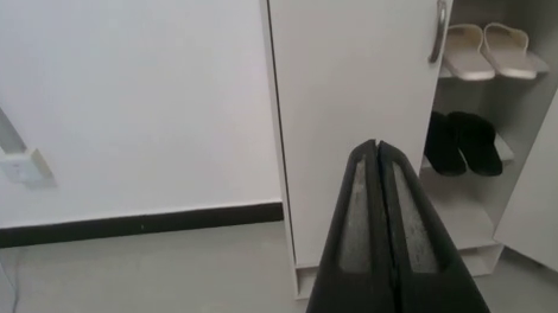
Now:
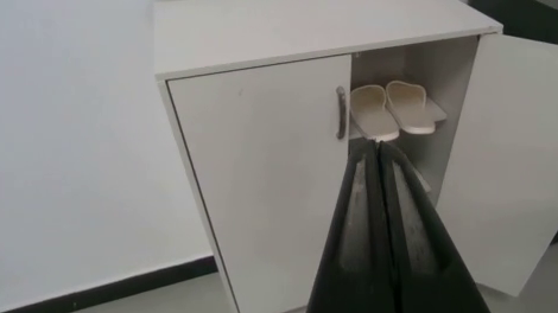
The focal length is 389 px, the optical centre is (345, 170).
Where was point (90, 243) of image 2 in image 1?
[165, 168]
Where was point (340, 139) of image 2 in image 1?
[431, 63]
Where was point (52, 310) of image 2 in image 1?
[124, 229]
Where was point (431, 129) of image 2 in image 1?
[532, 75]
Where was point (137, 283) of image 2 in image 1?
[201, 218]
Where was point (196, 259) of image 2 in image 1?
[264, 203]
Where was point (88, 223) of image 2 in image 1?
[166, 146]
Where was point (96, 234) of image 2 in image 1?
[172, 159]
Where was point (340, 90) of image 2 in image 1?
[441, 3]
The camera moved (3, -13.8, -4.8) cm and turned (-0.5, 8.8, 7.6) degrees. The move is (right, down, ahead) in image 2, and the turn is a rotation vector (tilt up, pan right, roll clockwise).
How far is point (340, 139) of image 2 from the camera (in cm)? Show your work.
Same point in image 1: (431, 63)
Lens distortion: small
Without the rotation = (431, 63) rotated by (0.5, -8.8, -7.6) degrees = (355, 55)
Disparity in y = 55 − 139 = -84 px
Pixels from centre = 55 − 170 = -115 px
Depth = (focal length × move down − pixels from centre × move ahead) / disparity = (389 × (-13.8) − (-115) × (-4.8)) / (-84) = (-5368.2 − 552) / (-84) = -5920.2 / (-84) = 70.5 cm
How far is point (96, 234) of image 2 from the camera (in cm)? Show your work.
Same point in image 1: (172, 159)
Lens distortion: small
Without the rotation = (172, 159) rotated by (0.5, -8.8, -7.6) degrees = (95, 184)
Disparity in y = 184 − 234 = -50 px
Pixels from centre = 184 − 170 = 14 px
Depth = (focal length × move down − pixels from centre × move ahead) / disparity = (389 × (-13.8) − 14 × (-4.8)) / (-50) = (-5368.2 − (-67.2)) / (-50) = -5301 / (-50) = 106.0 cm
